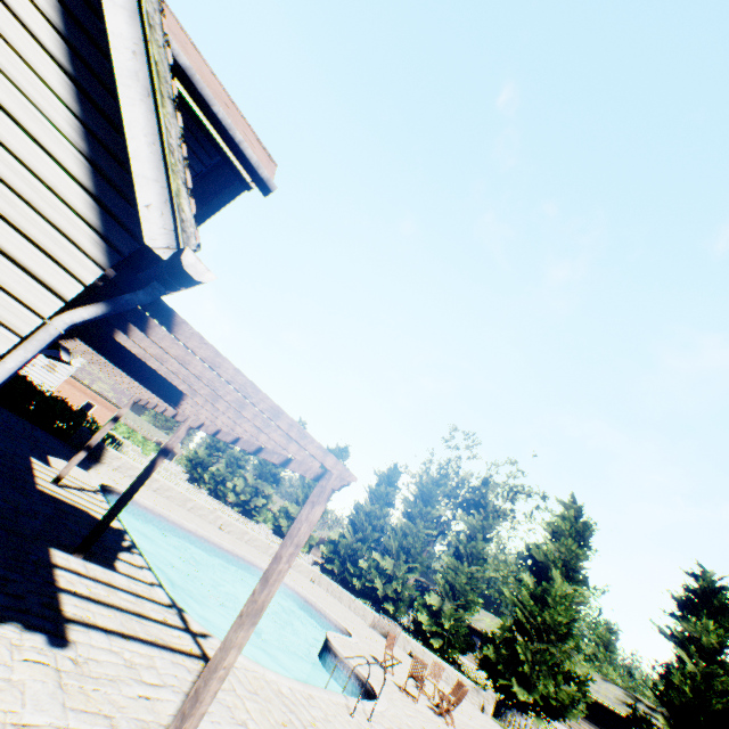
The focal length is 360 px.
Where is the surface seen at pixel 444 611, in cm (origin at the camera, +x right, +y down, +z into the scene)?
(544, 1671, 2470)

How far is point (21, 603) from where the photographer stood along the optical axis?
4.39 m

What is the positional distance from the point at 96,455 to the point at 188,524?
644 cm

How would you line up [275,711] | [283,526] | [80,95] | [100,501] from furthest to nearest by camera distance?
[283,526] > [100,501] > [275,711] > [80,95]

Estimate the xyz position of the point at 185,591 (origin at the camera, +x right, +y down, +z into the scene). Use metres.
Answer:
(-8.65, 10.96, 17.58)

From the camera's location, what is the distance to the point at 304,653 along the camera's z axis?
1772 centimetres

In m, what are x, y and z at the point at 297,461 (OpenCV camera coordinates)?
(-0.91, 1.33, 4.99)

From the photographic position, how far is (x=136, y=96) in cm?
238

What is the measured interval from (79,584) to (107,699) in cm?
259

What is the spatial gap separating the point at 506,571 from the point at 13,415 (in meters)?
77.9

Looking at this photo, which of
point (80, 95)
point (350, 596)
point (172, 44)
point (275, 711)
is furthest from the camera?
point (350, 596)

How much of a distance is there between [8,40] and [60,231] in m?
1.14

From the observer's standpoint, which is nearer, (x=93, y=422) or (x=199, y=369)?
(x=199, y=369)

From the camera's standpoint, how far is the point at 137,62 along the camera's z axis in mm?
2381

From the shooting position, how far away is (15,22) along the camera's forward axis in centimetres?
227

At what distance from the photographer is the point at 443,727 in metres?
11.0

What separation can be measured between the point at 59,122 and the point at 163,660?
6418 millimetres

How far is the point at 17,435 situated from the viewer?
42.8 feet

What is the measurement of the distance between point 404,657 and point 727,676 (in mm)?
14991

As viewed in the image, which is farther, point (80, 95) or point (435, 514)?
point (435, 514)

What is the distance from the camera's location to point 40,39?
7.72 ft

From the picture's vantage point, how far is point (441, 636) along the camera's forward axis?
24.5 meters

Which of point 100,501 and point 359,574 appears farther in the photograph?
point 359,574
